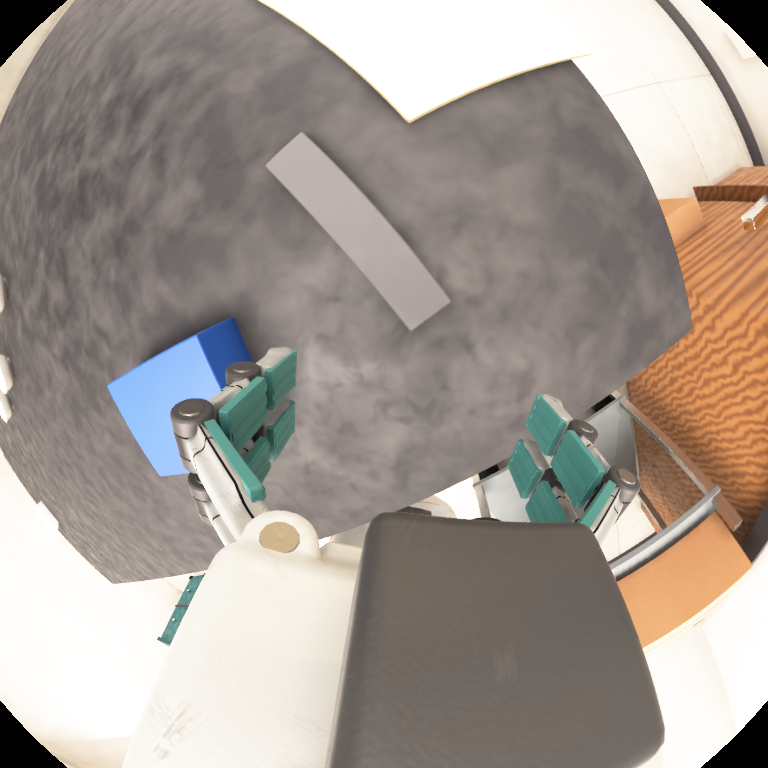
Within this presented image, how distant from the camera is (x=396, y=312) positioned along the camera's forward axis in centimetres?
22.1

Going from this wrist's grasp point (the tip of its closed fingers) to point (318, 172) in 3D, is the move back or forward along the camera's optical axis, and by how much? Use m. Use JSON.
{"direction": "forward", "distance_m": 0.030}

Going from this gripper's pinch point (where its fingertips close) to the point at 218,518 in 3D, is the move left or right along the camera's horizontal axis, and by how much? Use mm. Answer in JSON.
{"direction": "left", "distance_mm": 69}

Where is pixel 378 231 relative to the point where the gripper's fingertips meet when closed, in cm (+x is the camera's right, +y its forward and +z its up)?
(-1.8, 4.8, 12.5)

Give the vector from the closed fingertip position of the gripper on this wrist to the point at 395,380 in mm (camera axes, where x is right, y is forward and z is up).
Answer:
(-4, 113, 18)

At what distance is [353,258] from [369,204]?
4.2 cm

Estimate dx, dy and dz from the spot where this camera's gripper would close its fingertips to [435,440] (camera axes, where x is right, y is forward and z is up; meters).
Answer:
(0.035, 0.136, -0.040)

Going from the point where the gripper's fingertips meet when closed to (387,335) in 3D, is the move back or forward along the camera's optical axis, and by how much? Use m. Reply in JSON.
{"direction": "forward", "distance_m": 0.096}

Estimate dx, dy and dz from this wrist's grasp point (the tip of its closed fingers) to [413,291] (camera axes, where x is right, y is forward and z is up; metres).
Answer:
(0.007, 0.065, 0.083)

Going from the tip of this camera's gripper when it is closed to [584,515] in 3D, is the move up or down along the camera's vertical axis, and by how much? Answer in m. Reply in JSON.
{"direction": "down", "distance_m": 0.022}

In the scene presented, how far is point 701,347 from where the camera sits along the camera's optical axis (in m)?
0.442

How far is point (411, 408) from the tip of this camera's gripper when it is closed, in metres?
0.124

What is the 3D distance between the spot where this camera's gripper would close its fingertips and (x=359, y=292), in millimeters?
125

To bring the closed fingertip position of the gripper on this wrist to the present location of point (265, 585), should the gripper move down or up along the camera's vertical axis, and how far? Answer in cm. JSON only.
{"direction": "down", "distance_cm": 1.7}

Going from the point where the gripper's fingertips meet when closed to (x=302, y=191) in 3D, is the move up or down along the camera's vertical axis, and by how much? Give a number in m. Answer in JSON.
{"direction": "up", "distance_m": 0.158}

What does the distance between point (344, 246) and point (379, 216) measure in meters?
0.034

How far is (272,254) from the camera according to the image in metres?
0.221

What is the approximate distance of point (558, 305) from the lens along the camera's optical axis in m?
0.221

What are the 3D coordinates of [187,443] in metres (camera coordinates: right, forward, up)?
(-0.057, 0.073, -0.017)

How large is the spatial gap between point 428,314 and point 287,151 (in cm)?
17.0
